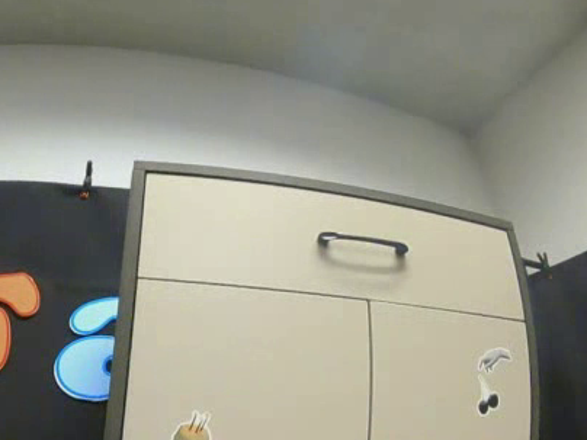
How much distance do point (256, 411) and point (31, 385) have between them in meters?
0.528

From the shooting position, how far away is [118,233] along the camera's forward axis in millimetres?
971

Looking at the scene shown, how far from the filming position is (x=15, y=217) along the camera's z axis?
899mm

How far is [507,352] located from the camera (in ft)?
1.955

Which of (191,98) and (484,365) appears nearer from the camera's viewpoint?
(484,365)

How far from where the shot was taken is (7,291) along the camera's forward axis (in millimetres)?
782

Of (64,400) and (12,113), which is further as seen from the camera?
(12,113)

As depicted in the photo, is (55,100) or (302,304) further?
(55,100)

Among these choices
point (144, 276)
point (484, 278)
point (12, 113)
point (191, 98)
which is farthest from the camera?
point (191, 98)

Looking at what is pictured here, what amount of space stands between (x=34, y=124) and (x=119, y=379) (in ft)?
5.158

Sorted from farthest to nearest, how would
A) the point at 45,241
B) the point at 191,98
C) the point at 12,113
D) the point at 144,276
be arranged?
the point at 191,98, the point at 12,113, the point at 45,241, the point at 144,276

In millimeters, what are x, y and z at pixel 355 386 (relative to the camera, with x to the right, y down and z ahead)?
(78, 201, 491)

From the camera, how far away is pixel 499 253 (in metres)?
0.688

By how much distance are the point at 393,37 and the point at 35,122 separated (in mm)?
1683

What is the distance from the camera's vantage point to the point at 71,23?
1.857m

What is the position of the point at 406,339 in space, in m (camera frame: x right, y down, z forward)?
(0.145, 0.152, 0.549)

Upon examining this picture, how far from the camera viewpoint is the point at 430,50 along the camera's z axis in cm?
215.8

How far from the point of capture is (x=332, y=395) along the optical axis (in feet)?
1.560

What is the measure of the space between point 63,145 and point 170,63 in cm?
78.8

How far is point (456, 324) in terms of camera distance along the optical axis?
0.590m

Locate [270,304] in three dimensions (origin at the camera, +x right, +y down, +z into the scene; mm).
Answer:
(-24, 105, 512)

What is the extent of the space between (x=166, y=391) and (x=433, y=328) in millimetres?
350

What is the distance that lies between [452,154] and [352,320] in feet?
7.690
